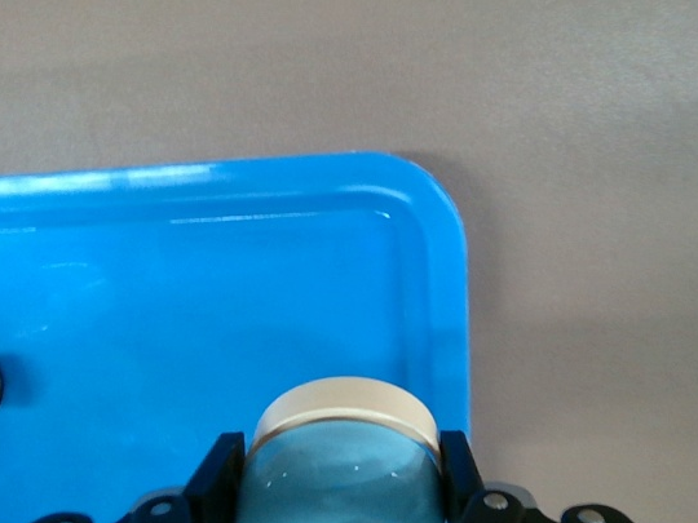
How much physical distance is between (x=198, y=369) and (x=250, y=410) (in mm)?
31

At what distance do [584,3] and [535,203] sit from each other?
0.08m

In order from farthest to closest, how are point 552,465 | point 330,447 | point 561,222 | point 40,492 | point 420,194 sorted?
point 40,492 > point 552,465 > point 561,222 > point 420,194 > point 330,447

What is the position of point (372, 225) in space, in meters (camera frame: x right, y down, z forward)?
(0.010, -0.015, 0.213)

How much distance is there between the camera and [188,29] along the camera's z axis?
210mm

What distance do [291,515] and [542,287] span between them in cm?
14.1

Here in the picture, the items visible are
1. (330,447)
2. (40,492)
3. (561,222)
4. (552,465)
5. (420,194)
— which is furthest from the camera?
(40,492)

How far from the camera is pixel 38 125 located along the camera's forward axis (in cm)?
22.9

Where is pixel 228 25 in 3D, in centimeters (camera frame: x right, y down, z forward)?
(-4.9, -9.6, 20.7)

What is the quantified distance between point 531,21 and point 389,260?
0.358 ft

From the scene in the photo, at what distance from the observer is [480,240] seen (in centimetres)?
21.0

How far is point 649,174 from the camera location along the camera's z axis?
195 mm

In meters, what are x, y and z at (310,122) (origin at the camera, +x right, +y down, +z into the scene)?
(-0.016, -0.058, 0.210)

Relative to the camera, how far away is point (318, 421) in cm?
13.6

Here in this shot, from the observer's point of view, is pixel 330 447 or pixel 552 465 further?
pixel 552 465

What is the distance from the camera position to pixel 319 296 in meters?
0.22

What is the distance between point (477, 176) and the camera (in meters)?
0.20

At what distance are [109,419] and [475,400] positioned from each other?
0.597 feet

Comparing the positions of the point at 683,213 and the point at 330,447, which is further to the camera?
the point at 683,213

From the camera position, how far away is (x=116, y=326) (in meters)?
0.24

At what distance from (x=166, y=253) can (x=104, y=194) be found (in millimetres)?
41

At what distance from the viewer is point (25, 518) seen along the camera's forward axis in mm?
279

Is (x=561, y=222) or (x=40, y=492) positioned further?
(x=40, y=492)
